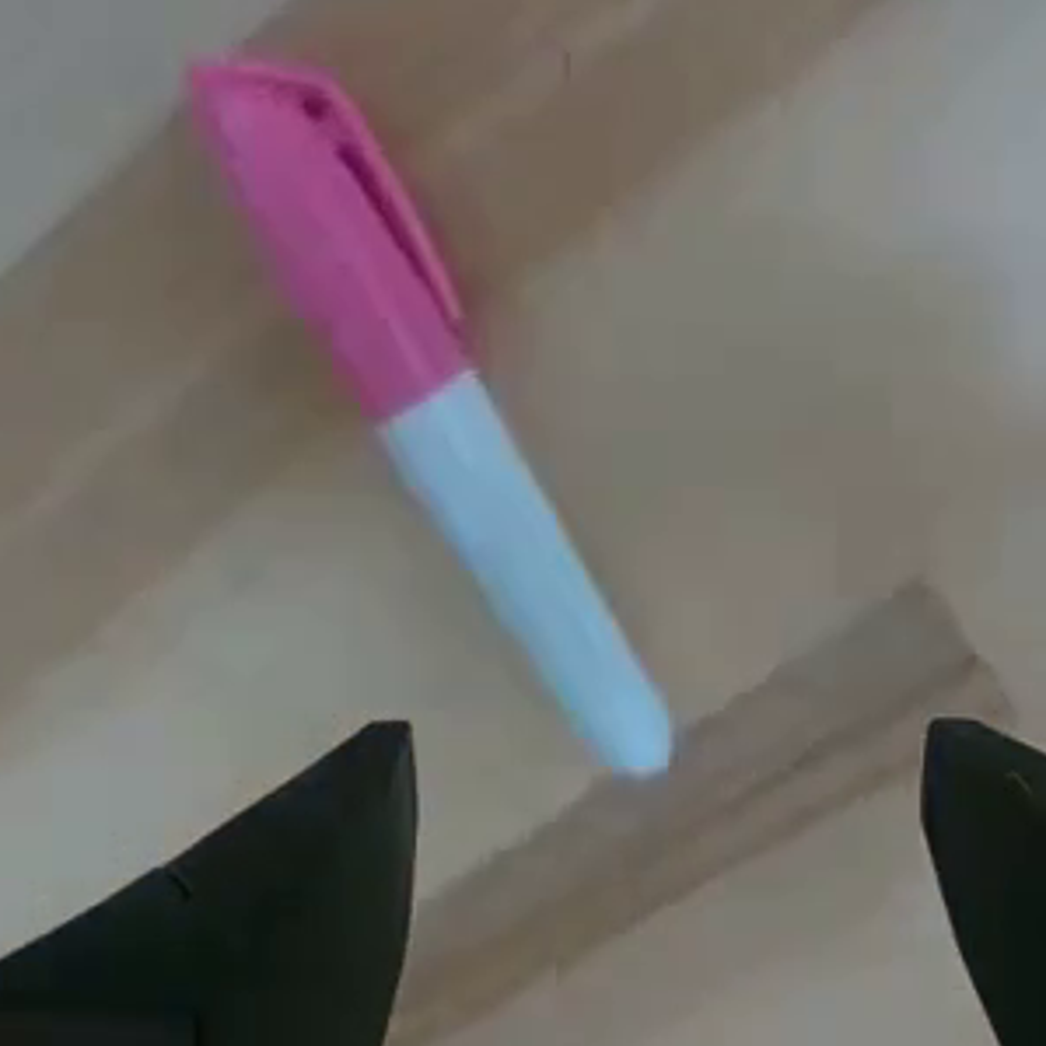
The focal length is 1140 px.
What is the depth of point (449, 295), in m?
0.118
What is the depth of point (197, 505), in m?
0.130
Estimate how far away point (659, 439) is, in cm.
12.4
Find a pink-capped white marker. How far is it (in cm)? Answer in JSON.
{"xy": [425, 400], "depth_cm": 11.8}
